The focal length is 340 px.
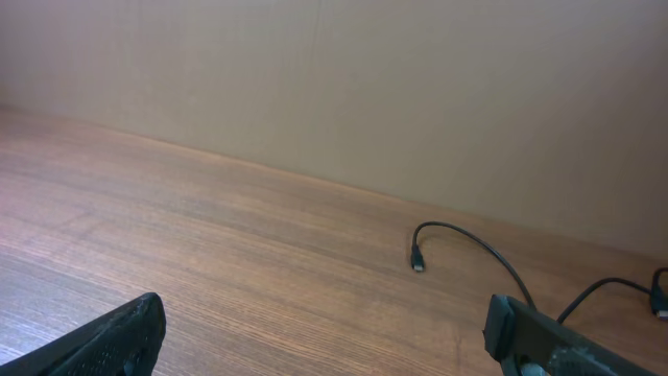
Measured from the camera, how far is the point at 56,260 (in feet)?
1.183

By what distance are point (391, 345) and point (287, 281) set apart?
5.18 inches

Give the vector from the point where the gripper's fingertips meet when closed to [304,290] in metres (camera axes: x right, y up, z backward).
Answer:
(-0.029, -0.080, -0.280)

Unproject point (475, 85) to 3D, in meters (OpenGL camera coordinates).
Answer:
(0.227, 0.160, -0.529)

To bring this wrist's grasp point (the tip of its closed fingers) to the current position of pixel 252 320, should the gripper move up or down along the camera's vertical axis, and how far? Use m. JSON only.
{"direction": "down", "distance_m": 0.094}

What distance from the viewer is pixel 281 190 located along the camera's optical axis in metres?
0.591

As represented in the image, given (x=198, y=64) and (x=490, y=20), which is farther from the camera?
(x=198, y=64)

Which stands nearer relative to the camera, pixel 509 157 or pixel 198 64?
pixel 509 157

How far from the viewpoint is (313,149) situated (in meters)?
0.644

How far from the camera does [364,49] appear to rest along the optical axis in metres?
0.551

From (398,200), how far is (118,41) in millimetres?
627

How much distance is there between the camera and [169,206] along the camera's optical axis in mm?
493

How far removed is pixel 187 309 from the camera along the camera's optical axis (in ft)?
1.076

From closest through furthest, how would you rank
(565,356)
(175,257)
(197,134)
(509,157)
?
(565,356) < (175,257) < (509,157) < (197,134)

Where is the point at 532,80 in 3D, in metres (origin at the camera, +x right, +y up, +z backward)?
(0.305, 0.160, -0.506)

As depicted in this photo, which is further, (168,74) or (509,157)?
(168,74)

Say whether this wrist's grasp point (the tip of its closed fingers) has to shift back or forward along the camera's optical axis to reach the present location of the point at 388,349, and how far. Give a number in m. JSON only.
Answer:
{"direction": "forward", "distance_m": 0.225}

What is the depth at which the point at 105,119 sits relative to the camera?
29.35 inches

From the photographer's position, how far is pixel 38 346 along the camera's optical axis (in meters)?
0.272

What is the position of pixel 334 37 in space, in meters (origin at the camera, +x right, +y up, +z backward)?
(0.007, 0.247, -0.555)

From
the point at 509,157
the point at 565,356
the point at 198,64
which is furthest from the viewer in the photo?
the point at 198,64

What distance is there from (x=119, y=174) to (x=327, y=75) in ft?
1.266

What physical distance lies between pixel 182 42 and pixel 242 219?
379 mm

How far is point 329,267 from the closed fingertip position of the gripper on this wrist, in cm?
32.9

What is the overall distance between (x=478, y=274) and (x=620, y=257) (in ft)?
0.949

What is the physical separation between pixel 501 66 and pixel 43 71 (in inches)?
36.35

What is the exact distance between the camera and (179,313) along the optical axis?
32.1 cm
